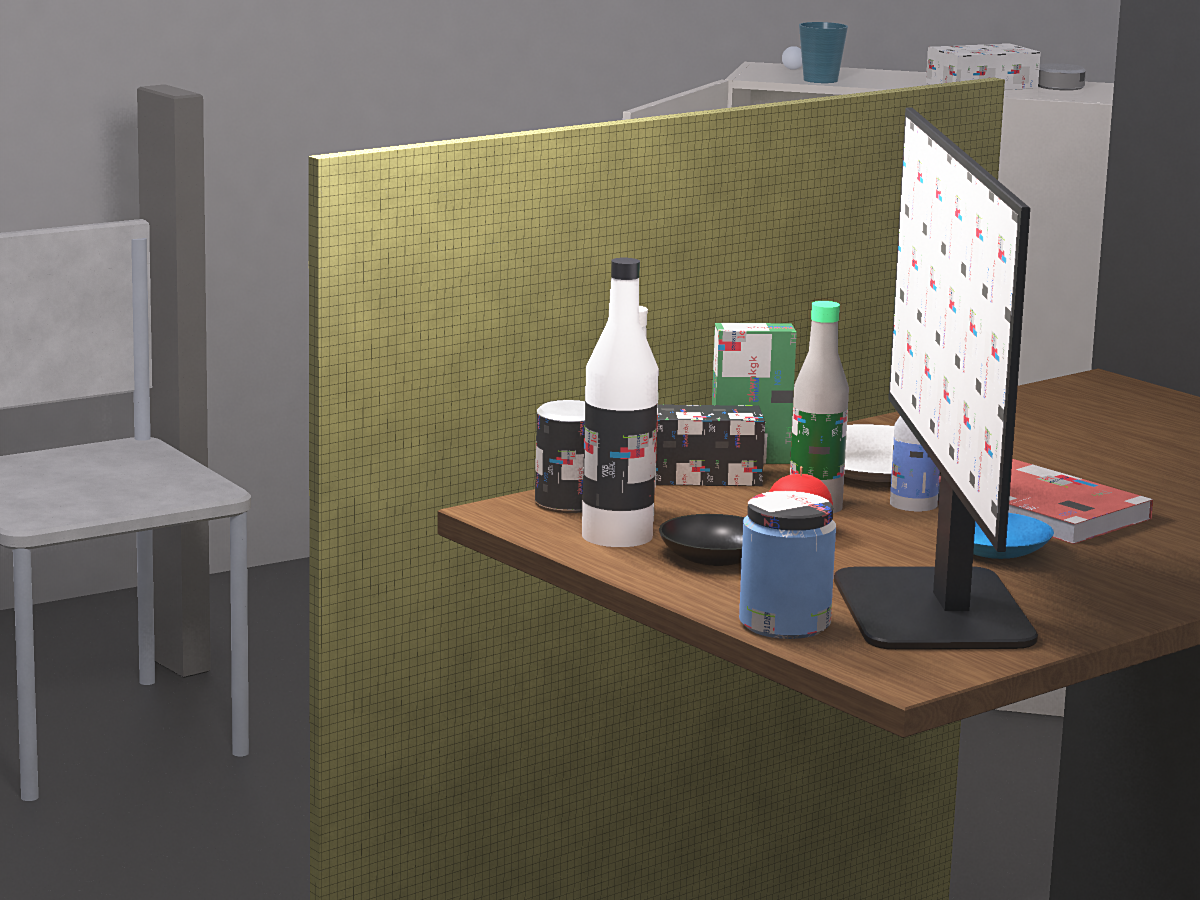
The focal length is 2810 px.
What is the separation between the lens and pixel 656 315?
3515 mm

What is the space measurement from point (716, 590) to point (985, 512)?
0.378 meters

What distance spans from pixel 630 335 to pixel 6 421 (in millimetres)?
2680

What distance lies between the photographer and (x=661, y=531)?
2.935 m

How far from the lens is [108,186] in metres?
5.335

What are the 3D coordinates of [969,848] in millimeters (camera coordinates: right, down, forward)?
(591, 637, 4499)

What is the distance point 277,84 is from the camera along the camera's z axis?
5.476m

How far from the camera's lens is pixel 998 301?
8.249 ft

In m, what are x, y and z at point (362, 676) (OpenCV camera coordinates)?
(-0.283, 0.270, 3.352)

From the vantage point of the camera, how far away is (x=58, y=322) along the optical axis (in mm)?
4817

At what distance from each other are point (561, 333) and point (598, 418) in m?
0.495

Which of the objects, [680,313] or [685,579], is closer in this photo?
[685,579]

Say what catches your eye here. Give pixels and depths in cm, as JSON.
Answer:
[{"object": "box", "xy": [758, 377], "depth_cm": 324.9}, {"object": "jar", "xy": [787, 565], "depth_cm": 269.2}]

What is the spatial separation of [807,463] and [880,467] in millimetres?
204

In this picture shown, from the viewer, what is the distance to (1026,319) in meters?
4.864

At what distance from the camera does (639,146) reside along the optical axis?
3.431 metres

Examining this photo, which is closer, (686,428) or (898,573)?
(898,573)

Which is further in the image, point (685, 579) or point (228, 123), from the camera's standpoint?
point (228, 123)
